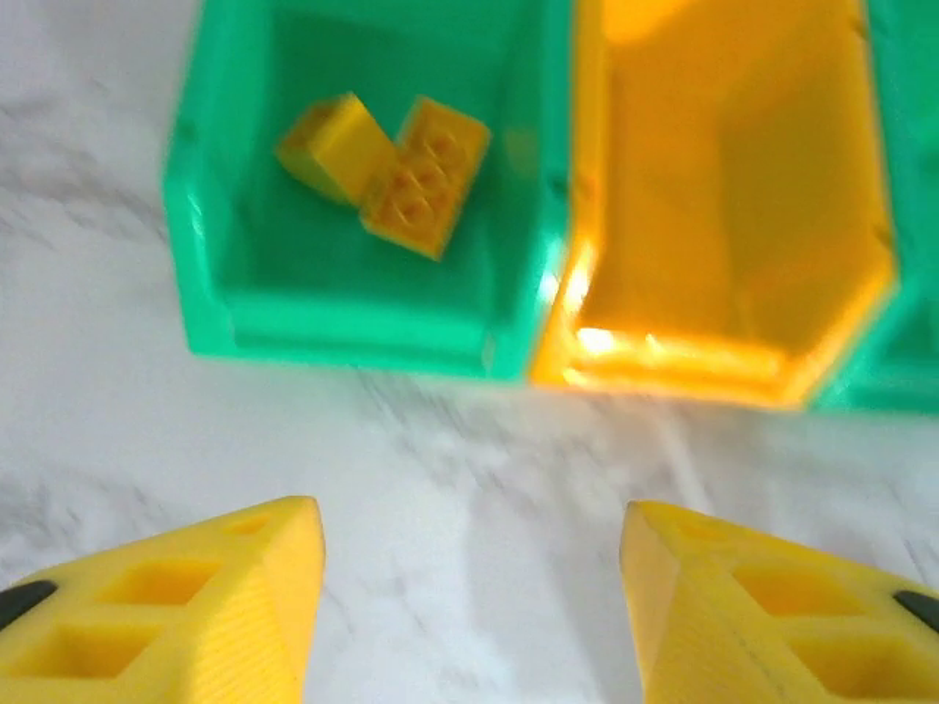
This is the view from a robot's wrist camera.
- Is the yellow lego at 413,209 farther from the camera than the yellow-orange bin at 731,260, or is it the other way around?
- The yellow-orange bin.
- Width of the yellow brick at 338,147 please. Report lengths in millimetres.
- 38 mm.
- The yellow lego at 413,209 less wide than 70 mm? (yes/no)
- Yes.
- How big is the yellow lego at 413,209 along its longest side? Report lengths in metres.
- 0.059 m.
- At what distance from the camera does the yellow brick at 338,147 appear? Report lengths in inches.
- 8.8 in.
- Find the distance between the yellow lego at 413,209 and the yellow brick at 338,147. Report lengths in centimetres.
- 3.7 cm.
